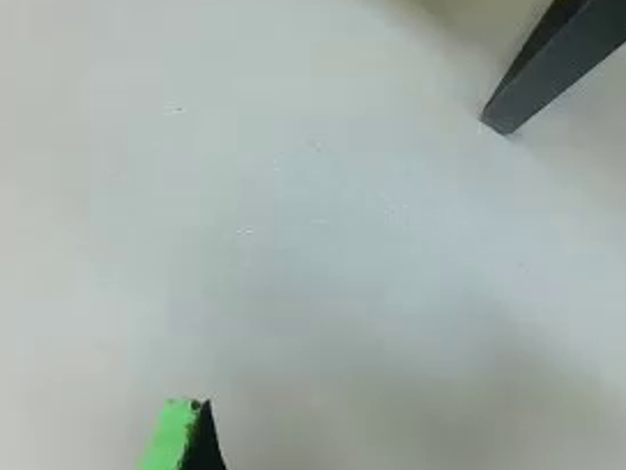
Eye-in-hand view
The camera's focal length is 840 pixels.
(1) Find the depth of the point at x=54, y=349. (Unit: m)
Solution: around 0.237m
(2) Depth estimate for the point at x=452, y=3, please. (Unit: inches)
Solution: around 9.4in
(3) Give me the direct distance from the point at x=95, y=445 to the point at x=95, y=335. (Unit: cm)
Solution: around 3.3cm
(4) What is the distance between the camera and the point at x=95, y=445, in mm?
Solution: around 235mm
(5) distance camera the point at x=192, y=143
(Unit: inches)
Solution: around 9.4in
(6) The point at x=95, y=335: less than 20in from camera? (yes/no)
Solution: yes
